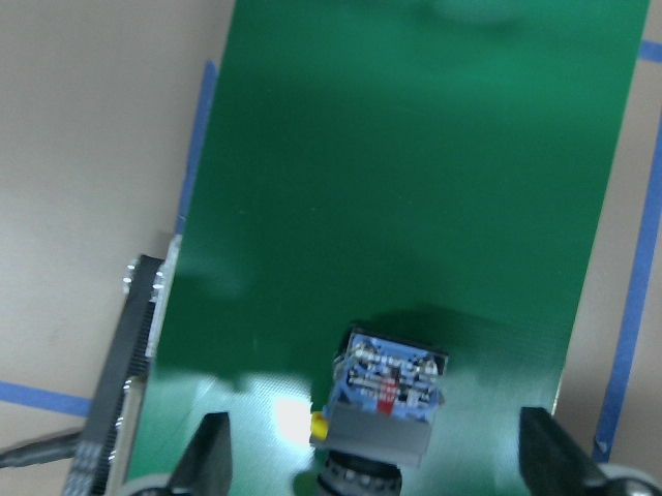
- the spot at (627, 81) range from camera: 18.2 cm
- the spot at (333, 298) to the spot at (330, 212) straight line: 3.2 cm
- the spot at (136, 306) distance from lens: 20.7 cm
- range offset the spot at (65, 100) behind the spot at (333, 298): 7.2 cm
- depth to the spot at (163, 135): 25.5 cm
